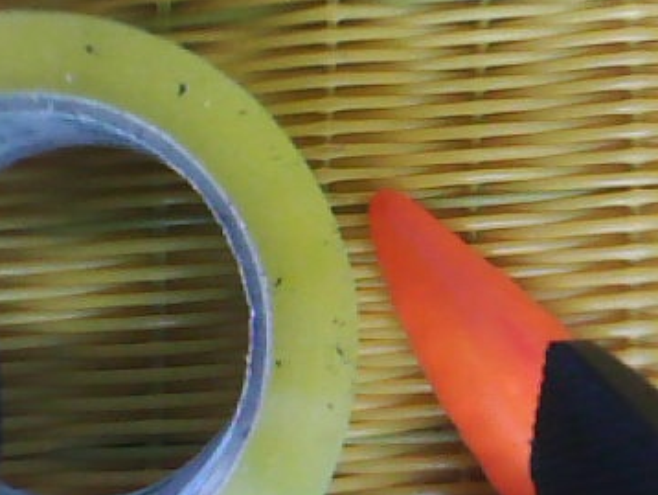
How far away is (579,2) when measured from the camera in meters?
0.204

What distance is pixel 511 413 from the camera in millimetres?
175

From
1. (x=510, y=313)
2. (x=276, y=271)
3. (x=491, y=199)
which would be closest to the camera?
(x=276, y=271)

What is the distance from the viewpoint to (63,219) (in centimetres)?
19.8

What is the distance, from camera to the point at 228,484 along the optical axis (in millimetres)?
152

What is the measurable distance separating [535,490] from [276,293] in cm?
5.3

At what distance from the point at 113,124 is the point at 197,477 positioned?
63 millimetres

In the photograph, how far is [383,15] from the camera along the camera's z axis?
0.203 metres

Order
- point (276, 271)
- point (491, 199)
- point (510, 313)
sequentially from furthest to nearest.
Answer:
point (491, 199), point (510, 313), point (276, 271)

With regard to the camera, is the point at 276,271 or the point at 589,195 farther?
the point at 589,195

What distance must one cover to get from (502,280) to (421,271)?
1.6cm

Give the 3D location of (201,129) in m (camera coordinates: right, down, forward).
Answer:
(-0.022, -0.020, 0.155)

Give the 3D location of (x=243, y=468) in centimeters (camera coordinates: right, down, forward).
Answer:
(-1.4, 3.6, 15.2)

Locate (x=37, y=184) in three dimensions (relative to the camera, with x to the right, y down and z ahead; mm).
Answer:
(-65, -14, 198)

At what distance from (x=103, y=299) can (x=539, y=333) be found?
9.2cm

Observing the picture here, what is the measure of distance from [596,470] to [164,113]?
9.0 centimetres

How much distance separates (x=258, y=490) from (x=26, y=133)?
0.260 feet

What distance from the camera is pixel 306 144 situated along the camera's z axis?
0.202m

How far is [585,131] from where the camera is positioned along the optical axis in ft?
0.662

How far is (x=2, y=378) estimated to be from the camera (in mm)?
198

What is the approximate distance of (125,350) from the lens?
0.198 m

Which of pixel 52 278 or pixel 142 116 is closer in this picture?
pixel 142 116

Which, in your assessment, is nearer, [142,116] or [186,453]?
[142,116]
